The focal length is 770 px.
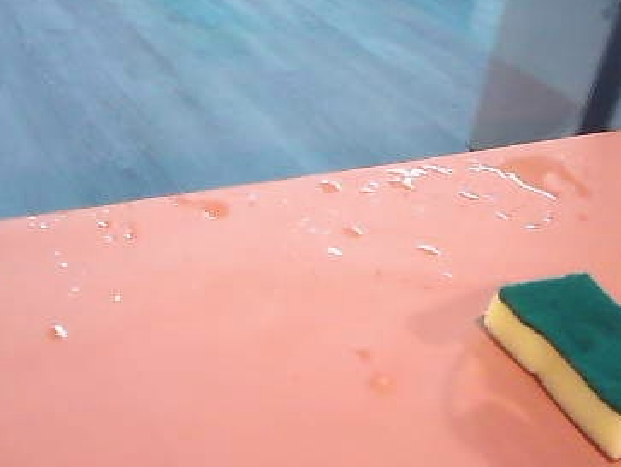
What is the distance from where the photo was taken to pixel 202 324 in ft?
1.332

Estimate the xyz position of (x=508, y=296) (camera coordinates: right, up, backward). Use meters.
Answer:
(0.107, -0.034, -0.414)

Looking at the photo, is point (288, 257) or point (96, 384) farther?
point (288, 257)

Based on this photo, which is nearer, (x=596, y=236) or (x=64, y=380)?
(x=64, y=380)

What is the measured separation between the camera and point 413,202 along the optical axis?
550mm

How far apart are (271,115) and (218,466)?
206.8 centimetres

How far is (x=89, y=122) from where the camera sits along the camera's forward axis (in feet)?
7.054

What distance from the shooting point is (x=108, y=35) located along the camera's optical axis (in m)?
2.731

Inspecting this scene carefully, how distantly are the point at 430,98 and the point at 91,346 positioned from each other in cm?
238.1

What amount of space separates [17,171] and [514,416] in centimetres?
171.4

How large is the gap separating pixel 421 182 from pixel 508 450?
0.264m

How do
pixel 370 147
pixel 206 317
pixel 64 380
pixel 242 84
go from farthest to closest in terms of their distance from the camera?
pixel 242 84
pixel 370 147
pixel 206 317
pixel 64 380

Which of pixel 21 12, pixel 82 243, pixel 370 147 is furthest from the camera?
pixel 21 12

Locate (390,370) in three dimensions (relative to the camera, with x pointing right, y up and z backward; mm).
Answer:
(41, -70, -394)

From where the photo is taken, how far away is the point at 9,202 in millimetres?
1754

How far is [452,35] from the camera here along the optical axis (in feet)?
10.745

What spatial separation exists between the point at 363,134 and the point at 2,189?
3.385 ft

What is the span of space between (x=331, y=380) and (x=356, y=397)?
1.6cm

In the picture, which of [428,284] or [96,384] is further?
[428,284]

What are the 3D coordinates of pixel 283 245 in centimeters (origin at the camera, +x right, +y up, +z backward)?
(-1.7, -0.7, -48.1)

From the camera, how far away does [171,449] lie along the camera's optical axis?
33.4cm

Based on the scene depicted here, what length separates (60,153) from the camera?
1977mm

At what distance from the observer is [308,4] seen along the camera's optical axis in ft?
11.101
